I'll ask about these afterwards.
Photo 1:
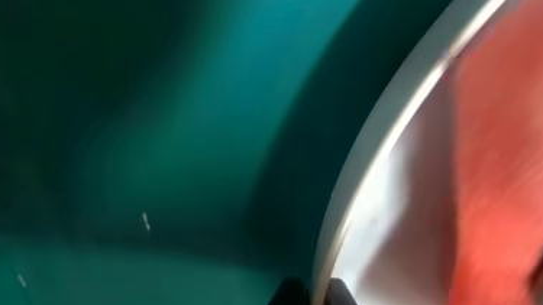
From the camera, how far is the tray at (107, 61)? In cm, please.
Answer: 7.8 cm.
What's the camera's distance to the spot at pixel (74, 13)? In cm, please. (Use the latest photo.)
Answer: 7.4 cm.
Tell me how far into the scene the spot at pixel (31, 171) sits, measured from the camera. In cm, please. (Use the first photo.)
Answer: 8.6 cm.
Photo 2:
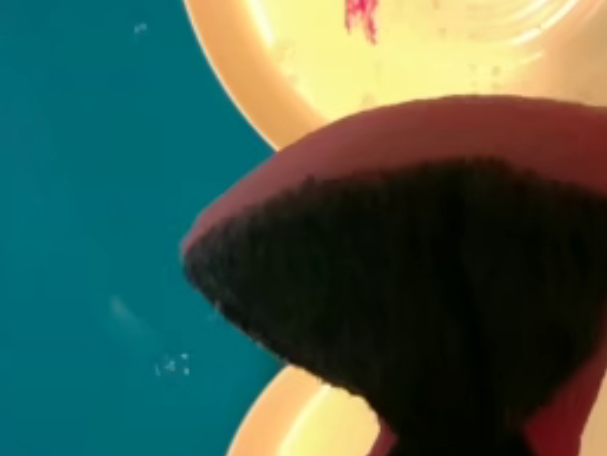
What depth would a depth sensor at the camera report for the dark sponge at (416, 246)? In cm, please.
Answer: 8.1 cm.
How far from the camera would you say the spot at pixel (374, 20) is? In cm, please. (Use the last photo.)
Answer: 24.3 cm.
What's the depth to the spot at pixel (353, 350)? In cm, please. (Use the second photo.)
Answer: 8.4 cm.
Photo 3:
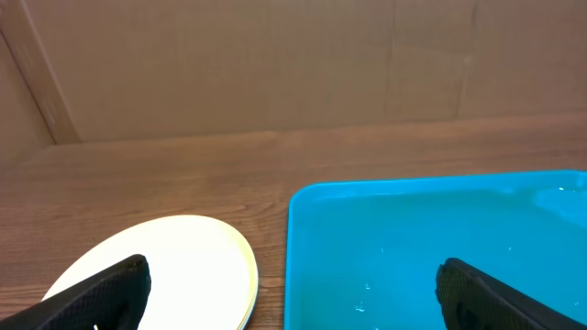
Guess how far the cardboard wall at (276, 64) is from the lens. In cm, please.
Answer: 57.0 cm.
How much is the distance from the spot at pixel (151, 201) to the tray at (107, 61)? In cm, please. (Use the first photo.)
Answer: 2.9 cm.
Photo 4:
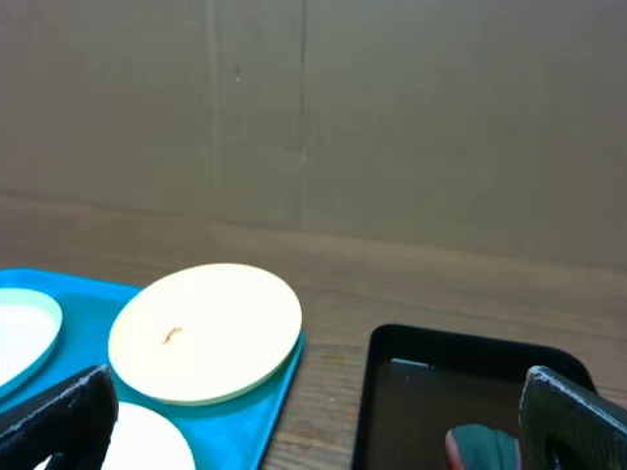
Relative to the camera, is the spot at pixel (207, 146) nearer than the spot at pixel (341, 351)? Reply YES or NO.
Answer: NO.
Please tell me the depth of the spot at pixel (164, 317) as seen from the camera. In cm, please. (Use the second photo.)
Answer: 30.8 cm.
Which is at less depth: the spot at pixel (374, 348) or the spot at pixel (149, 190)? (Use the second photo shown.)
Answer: The spot at pixel (374, 348).
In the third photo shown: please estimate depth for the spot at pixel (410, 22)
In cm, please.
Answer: 53.2 cm.
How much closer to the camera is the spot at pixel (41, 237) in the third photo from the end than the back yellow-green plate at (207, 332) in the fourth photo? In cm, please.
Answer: 11.8 cm.
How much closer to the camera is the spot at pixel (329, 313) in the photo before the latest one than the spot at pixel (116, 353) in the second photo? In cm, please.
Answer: 6.2 cm.
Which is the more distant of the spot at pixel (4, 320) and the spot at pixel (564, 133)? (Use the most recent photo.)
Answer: The spot at pixel (564, 133).
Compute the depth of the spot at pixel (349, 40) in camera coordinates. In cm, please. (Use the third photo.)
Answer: 54.8 cm.
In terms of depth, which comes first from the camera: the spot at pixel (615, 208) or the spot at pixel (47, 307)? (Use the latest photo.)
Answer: The spot at pixel (47, 307).
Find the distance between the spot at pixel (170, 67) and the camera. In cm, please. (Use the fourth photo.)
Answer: 64.1 cm.
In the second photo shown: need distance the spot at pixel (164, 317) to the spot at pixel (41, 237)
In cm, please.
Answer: 5.9 cm.
